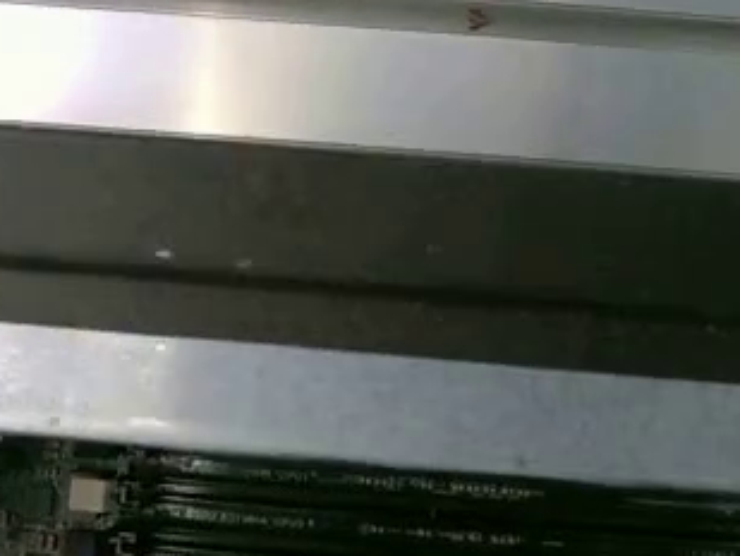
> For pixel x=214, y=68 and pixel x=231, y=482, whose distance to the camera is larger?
pixel x=214, y=68
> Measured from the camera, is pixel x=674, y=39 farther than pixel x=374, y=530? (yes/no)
yes
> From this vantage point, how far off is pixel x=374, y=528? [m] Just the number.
0.202
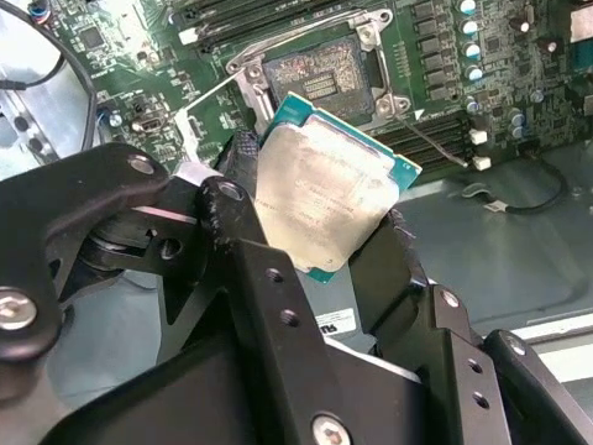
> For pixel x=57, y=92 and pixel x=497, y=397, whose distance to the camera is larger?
pixel x=57, y=92
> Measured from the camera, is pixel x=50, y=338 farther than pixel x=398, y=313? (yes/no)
no
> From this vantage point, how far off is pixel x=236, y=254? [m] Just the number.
0.088
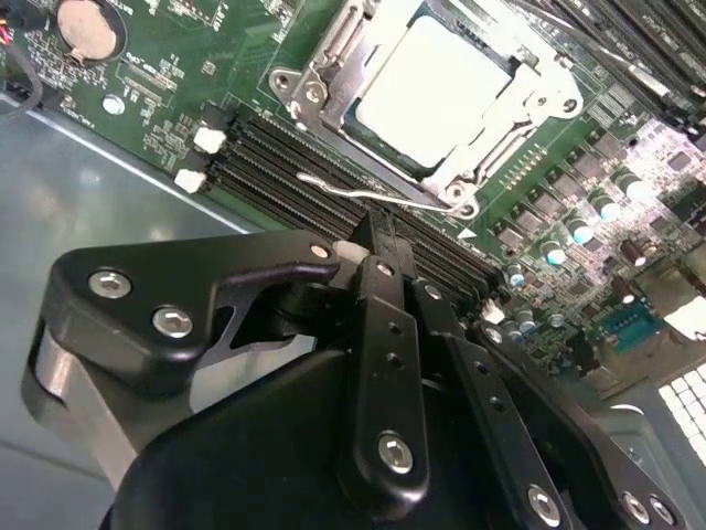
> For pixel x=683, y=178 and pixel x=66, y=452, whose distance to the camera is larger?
pixel x=66, y=452
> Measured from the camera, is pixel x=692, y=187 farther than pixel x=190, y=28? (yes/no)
yes
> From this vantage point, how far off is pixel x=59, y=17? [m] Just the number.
0.151
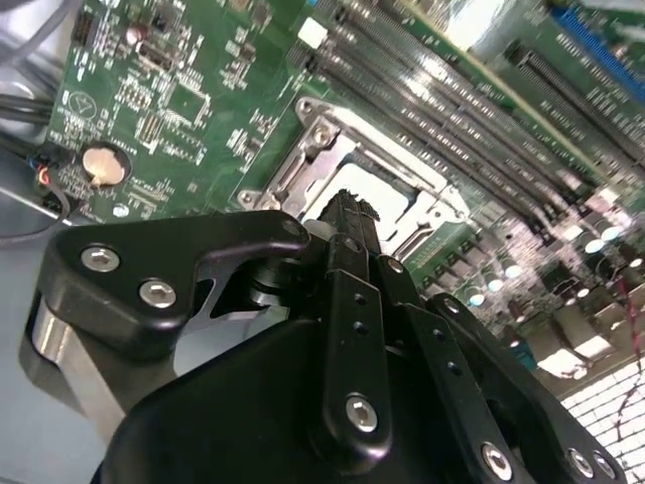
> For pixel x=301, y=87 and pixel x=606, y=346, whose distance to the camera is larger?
pixel x=606, y=346
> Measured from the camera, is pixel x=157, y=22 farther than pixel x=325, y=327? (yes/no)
yes
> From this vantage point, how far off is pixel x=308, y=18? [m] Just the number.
0.142
